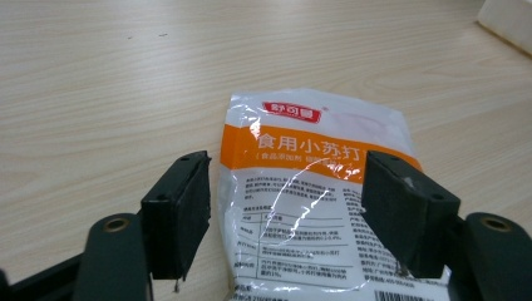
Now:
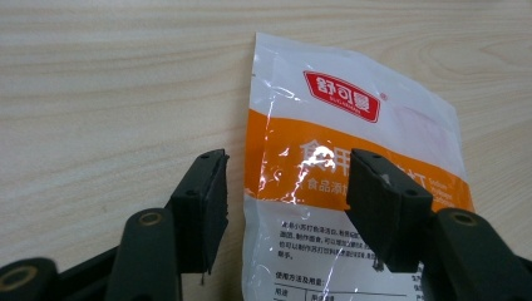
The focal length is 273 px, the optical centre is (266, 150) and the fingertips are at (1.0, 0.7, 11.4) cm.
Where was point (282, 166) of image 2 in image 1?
[247, 151]
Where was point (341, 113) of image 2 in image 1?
[290, 120]
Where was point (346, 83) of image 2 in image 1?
[294, 104]
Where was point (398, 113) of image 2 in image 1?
[337, 117]
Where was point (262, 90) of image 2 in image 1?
[234, 114]
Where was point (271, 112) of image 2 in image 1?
[239, 124]
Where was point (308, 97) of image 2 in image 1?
[265, 114]
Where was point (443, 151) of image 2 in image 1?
[382, 136]
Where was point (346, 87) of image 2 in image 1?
[294, 106]
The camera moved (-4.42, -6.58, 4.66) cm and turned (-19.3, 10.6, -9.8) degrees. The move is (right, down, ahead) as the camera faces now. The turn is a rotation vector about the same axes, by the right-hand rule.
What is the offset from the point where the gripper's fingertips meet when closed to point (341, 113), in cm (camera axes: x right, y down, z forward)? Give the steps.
Same point in image 1: (290, 120)
Lens distortion: small
Without the rotation = (290, 120) rotated by (19.3, -10.6, 9.8) degrees = (253, 20)
Disparity in y = 20 − 113 = -93 px
Pixels from centre = 20 − 150 = -130 px
Depth = (focal length × move down − pixels from centre × move ahead) / disparity = (273 × (-6.58) − (-130) × 4.66) / (-93) = (-1796.34 − (-605.8)) / (-93) = -1190.54 / (-93) = 12.8 cm
Right of the camera = (x − centre x) × depth / focal length = (341 − 266) × 12.8 / 273 = 3.5 cm
Down from the camera = (y − centre y) × depth / focal length = (113 − 150) × 12.8 / 273 = -1.7 cm
Offset = (right, down, depth) − fingertips = (3.5, -1.7, 12.8) − (1.0, 0.7, 11.4) = (2.5, -2.4, 1.4) cm
Between the fingers? no
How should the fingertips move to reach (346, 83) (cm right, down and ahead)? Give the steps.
Same point in image 1: (294, 104)
Lens distortion: small
Without the rotation = (294, 104) rotated by (19.3, -10.6, 9.8) degrees = (260, 2)
Disparity in x = 260 − 346 = -86 px
Pixels from centre = 260 − 266 = -6 px
Depth = (focal length × move right − pixels from centre × move ahead) / disparity = (273 × (-4.42) − (-6) × 4.66) / (-86) = (-1206.66 − (-27.96)) / (-86) = -1178.7 / (-86) = 13.7 cm
Right of the camera = (x − centre x) × depth / focal length = (346 − 266) × 13.7 / 273 = 4.0 cm
Down from the camera = (y − centre y) × depth / focal length = (83 − 150) × 13.7 / 273 = -3.4 cm
Offset = (right, down, depth) − fingertips = (4.0, -3.4, 13.7) − (1.0, 0.7, 11.4) = (3.0, -4.1, 2.3) cm
Between the fingers? no
